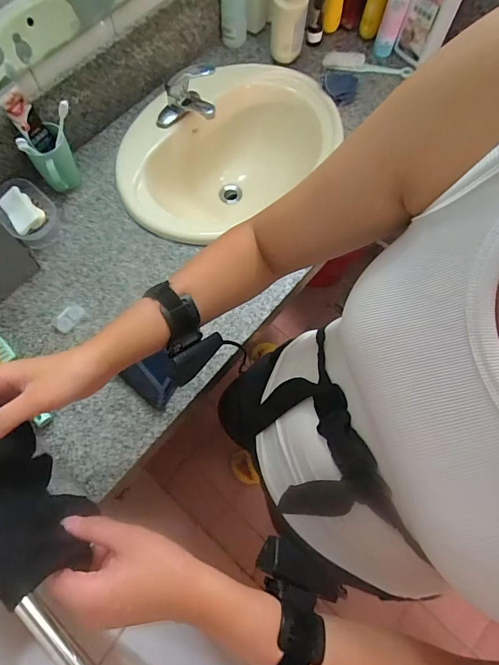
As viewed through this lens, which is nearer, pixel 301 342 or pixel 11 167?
pixel 301 342

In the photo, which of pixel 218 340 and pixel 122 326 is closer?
pixel 122 326

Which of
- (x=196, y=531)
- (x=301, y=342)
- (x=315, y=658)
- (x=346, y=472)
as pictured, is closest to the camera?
(x=315, y=658)

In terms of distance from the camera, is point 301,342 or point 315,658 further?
point 301,342

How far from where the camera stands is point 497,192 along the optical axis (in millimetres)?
213

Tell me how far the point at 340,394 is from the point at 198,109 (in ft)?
2.344

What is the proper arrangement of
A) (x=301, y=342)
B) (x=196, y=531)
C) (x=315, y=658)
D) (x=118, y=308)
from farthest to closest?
(x=196, y=531), (x=118, y=308), (x=301, y=342), (x=315, y=658)

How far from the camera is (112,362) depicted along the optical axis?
1.126 feet

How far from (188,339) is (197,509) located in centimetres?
103.0

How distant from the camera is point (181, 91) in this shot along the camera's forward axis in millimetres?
800

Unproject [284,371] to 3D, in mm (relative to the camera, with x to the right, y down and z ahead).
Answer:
(40, 48, 476)

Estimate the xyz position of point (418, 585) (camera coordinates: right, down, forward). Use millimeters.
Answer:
(167, 254, 405)

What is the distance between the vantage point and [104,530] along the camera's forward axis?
296 millimetres

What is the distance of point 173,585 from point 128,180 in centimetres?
74.1

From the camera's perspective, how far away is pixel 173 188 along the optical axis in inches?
34.81

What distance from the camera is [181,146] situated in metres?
0.858

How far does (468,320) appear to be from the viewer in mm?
232

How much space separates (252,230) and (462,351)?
0.798 ft

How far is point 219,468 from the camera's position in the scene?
1.278m

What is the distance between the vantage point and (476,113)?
0.724 ft

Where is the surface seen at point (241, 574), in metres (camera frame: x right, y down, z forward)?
(-0.031, 0.742, 1.181)

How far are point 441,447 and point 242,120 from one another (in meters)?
0.890

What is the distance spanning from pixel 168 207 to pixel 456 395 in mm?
758
